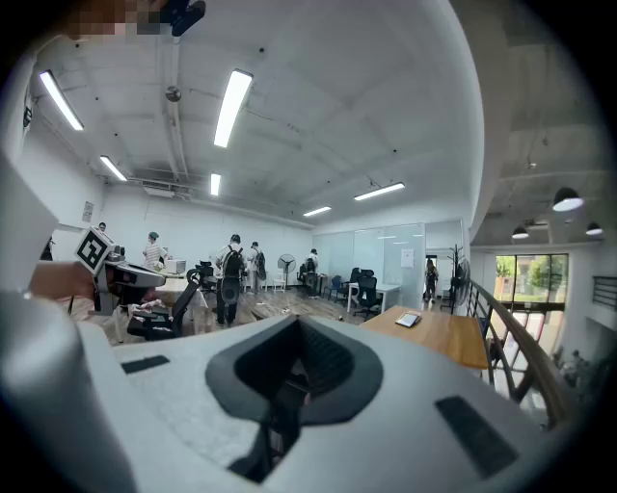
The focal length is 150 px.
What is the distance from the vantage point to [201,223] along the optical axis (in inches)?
158.93

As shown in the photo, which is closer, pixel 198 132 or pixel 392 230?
pixel 198 132

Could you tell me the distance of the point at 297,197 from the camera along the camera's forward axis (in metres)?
5.289

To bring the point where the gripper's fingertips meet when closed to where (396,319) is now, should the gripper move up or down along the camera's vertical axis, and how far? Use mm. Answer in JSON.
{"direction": "down", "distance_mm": 690}

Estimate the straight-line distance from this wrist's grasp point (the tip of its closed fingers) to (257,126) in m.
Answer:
3.321

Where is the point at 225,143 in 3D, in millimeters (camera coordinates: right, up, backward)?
(-1136, 1475, -1705)

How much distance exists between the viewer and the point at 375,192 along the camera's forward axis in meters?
2.906

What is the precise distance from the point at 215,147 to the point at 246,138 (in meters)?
0.813

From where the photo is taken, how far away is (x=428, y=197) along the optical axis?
9.916 feet

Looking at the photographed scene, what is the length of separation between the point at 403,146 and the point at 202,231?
583.8 cm

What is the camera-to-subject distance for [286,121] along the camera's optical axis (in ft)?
7.319

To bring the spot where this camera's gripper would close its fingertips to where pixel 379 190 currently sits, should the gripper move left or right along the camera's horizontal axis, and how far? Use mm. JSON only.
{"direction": "right", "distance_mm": 1653}

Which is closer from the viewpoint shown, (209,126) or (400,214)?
(209,126)

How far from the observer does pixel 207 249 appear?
411.2cm

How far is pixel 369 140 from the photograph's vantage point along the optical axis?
2.460 m

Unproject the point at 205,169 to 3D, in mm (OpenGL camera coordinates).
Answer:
(-2745, 2124, -3364)

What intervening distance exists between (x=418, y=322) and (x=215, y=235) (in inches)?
204.15

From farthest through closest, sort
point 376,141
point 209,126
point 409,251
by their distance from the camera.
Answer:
point 409,251 > point 376,141 > point 209,126

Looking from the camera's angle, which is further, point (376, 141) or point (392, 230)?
point (392, 230)

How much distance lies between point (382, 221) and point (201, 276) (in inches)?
201.64

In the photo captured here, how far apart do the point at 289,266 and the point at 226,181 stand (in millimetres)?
3791

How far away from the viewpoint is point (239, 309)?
2910 millimetres

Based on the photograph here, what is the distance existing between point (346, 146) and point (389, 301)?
4023 millimetres

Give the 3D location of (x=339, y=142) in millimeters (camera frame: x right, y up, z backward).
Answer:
(777, 2198, -2654)

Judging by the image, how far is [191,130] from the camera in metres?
2.027

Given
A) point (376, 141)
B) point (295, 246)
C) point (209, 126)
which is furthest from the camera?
point (295, 246)

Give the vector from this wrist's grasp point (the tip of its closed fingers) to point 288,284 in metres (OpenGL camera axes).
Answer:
(-0.573, -1.518, -5.516)
